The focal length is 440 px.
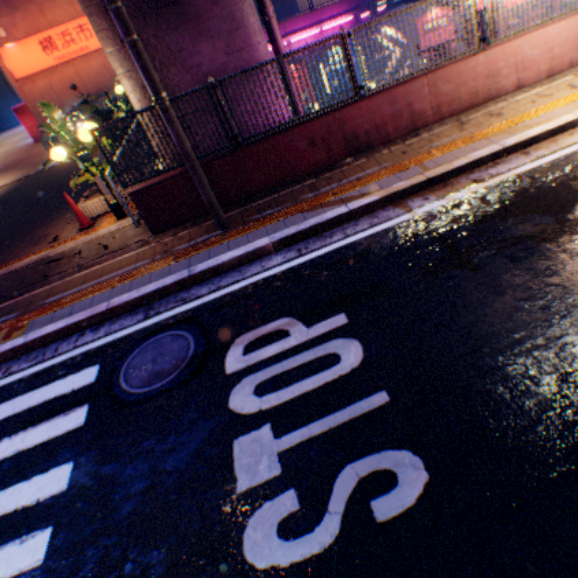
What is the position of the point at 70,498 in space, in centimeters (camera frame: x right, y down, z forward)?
(-218, 206, 471)

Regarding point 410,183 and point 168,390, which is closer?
point 168,390

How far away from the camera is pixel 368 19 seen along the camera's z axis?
90.1ft

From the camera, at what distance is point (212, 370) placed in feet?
17.8

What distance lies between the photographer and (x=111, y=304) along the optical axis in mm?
7175

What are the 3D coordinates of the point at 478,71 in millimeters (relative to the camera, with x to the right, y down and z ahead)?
(3718, -4261, 8018)

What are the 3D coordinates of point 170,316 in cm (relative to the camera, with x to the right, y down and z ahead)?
(-176, 37, 671)

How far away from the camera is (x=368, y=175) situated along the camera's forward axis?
25.3ft

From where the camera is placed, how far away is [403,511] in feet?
11.3

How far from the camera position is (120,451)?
4.95 meters

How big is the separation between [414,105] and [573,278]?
198 inches

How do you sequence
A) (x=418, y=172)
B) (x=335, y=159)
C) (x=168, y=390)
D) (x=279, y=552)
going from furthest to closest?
(x=335, y=159) → (x=418, y=172) → (x=168, y=390) → (x=279, y=552)

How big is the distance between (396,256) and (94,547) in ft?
14.9

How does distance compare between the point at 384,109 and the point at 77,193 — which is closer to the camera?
the point at 384,109

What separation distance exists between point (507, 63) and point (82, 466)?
9.55 meters

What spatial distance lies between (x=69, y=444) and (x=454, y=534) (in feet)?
13.9

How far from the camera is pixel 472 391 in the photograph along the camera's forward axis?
3988mm

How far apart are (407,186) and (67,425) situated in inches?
229

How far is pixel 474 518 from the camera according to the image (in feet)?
10.6

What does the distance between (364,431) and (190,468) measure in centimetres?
173

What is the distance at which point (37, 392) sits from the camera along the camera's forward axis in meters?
6.34

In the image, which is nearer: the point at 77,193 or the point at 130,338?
the point at 130,338

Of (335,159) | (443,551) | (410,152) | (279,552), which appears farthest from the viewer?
(335,159)
